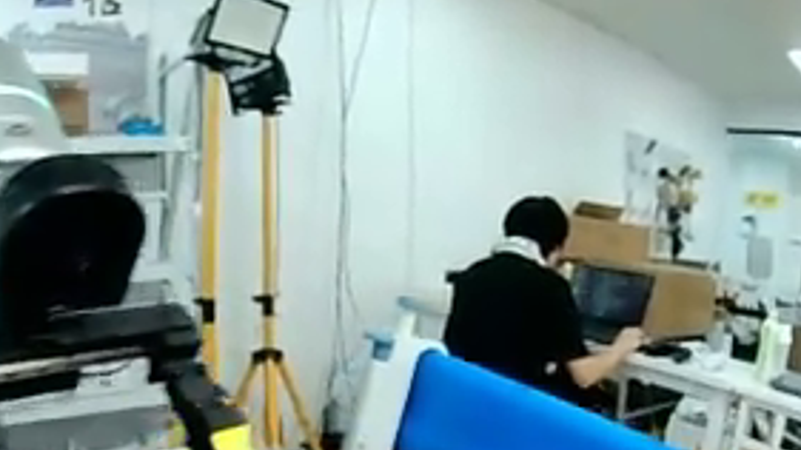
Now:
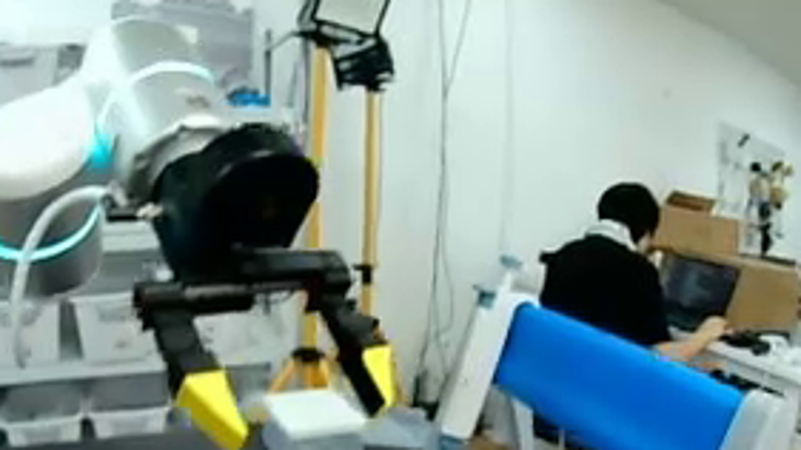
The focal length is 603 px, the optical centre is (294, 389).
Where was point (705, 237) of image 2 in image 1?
[616, 246]
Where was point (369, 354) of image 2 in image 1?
[218, 437]
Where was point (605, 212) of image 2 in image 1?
[512, 228]
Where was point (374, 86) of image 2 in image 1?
[270, 110]
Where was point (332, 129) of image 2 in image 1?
[226, 156]
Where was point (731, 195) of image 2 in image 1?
[639, 201]
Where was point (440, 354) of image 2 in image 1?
[348, 383]
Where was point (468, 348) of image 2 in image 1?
[366, 405]
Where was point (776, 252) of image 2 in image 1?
[688, 255]
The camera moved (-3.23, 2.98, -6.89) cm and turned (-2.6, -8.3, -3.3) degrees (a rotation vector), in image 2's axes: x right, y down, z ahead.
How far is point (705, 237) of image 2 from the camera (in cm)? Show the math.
In image 1: (616, 246)
Lens distortion: too large to triangulate
Depth by eye ~ 292.7 cm
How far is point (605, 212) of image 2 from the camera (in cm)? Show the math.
In image 1: (512, 228)
Lens distortion: too large to triangulate
Depth by eye ~ 163.9 cm
